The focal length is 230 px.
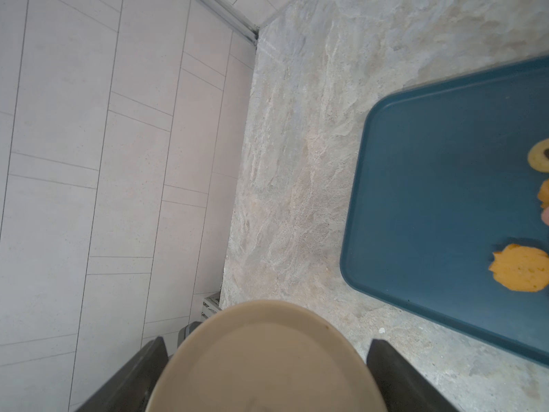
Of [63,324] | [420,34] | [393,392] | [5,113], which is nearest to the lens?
[393,392]

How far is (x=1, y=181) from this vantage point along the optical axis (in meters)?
0.39

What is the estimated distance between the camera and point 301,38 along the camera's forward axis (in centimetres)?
51.9

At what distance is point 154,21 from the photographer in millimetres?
527

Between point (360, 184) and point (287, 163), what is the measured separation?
18.0cm

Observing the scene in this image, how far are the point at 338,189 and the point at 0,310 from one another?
64.9cm

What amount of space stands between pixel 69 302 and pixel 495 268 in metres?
0.70

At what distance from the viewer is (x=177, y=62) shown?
56.3 cm

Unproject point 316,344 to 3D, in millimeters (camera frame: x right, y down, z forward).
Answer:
(15, 46, 81)

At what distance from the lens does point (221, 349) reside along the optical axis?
0.08 metres

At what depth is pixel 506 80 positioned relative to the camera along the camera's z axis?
26.9 cm

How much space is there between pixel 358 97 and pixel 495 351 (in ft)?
1.18

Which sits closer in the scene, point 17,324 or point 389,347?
point 389,347

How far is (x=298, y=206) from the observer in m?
0.47

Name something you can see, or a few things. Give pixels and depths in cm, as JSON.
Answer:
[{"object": "lid", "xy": [267, 364], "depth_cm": 7.8}]

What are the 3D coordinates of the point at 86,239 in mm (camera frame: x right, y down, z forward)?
(-400, 67, 472)

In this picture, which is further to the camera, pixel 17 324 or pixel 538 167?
pixel 17 324

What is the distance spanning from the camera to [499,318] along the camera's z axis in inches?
9.65
